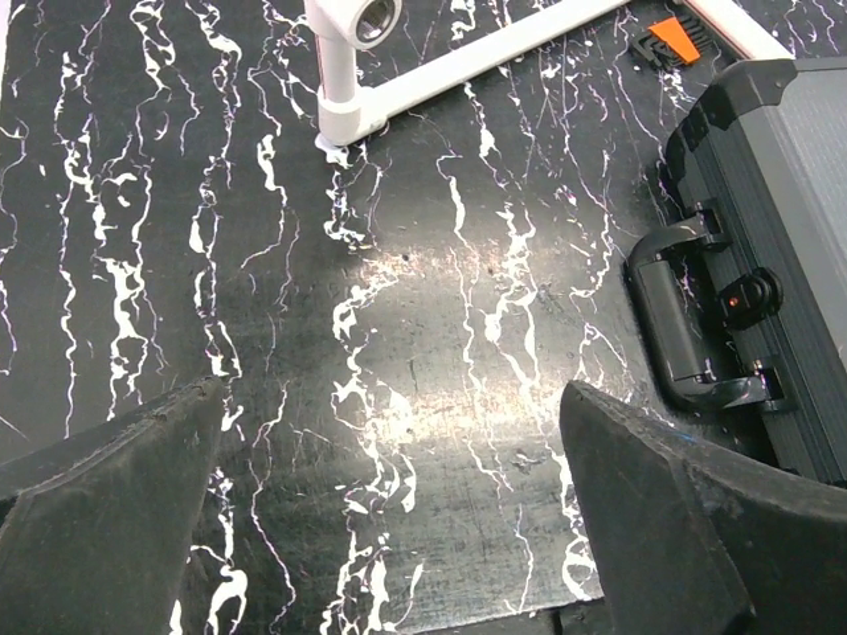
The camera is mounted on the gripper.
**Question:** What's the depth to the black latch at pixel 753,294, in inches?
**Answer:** 14.6 inches

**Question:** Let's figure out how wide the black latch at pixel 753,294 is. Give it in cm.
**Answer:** 4.0 centimetres

